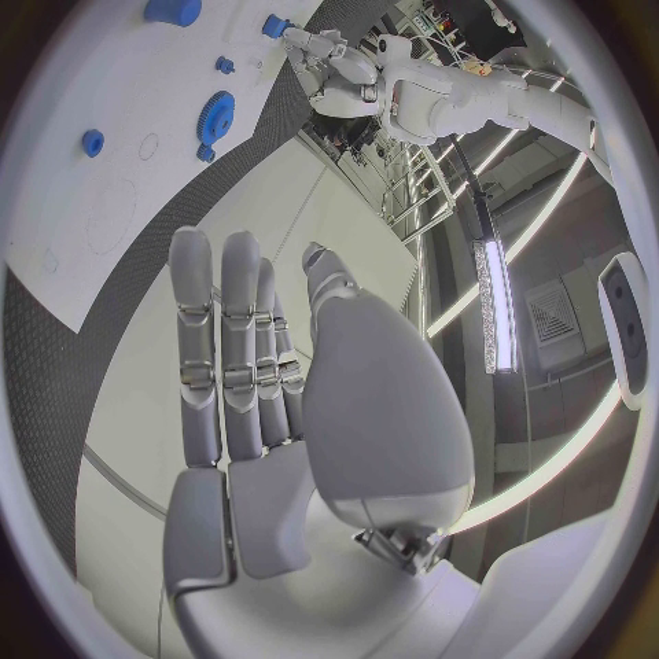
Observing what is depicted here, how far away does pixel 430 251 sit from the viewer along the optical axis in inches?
81.22

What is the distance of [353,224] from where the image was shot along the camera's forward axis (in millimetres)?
957

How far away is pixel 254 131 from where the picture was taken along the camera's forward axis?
0.285 metres

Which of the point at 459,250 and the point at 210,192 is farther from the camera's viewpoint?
the point at 459,250

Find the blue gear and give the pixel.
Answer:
(216, 113)

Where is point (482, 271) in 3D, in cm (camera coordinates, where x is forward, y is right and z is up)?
(46.2, 52.7, 15.3)

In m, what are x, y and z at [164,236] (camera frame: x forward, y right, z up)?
(0.217, -0.254, 0.119)

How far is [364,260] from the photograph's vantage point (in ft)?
3.334

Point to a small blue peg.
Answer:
[92,142]

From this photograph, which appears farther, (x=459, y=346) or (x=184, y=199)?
(x=459, y=346)

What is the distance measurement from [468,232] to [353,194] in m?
1.765

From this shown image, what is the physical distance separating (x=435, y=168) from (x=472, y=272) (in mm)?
1268

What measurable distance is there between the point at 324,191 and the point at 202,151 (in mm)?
820

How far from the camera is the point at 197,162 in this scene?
187 millimetres

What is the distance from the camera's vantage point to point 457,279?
171.7 centimetres

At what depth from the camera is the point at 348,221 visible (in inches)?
37.20

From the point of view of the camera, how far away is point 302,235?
0.883 metres

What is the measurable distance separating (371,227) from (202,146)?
97.8cm

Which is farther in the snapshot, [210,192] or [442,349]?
[442,349]

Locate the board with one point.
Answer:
(83,206)
